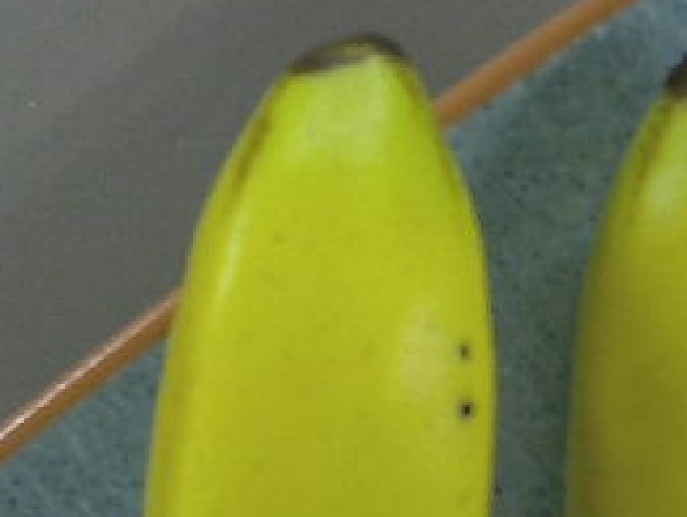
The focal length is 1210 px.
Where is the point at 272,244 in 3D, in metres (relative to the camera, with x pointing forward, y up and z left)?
(0.129, 0.002, 0.007)

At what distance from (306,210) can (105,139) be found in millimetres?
117

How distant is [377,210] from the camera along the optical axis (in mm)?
129

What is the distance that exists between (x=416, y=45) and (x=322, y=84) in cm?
10.4

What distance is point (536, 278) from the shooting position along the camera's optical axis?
0.176 meters

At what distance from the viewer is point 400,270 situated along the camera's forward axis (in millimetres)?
129

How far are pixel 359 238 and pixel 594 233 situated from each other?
0.058 metres

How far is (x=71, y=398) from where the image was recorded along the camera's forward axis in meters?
0.176

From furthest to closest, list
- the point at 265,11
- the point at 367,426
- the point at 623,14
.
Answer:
1. the point at 265,11
2. the point at 623,14
3. the point at 367,426

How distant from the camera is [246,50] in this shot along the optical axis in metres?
0.235

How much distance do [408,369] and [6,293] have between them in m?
0.130

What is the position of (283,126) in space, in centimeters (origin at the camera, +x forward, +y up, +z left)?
(13.3, 1.4, 0.7)

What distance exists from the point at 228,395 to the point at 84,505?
58 millimetres

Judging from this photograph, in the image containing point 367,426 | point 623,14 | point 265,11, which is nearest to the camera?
point 367,426

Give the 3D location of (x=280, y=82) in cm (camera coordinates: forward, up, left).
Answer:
(13.7, 2.0, 0.7)

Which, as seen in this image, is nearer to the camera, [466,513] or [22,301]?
[466,513]

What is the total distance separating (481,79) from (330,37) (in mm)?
68

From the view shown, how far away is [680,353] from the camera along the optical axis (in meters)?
0.155

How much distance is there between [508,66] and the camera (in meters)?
0.172

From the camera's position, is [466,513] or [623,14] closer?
[466,513]

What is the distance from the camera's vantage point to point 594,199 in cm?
17.5

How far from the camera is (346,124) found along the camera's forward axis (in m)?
0.131
